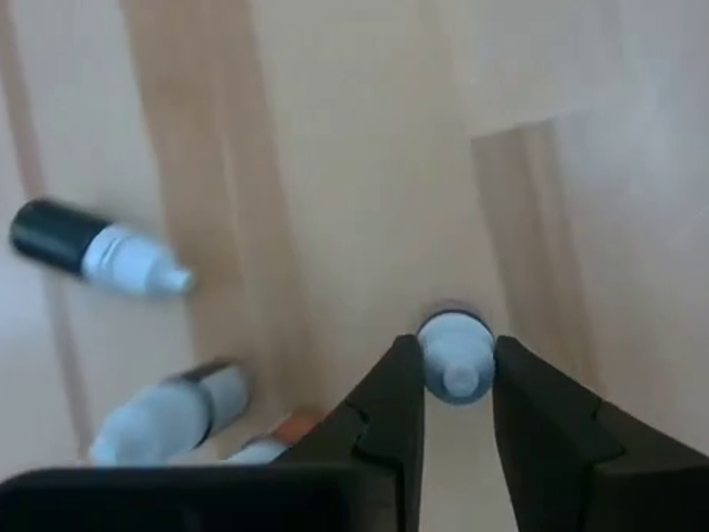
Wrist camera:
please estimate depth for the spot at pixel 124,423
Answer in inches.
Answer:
about 4.3 in
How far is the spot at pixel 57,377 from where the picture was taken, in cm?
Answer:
about 16.4 cm
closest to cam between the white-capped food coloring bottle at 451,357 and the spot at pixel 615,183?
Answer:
the white-capped food coloring bottle at 451,357
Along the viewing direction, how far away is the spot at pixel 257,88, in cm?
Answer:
about 14.8 cm
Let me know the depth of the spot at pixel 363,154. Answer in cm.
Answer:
about 14.1 cm
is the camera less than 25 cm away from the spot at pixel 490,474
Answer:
yes
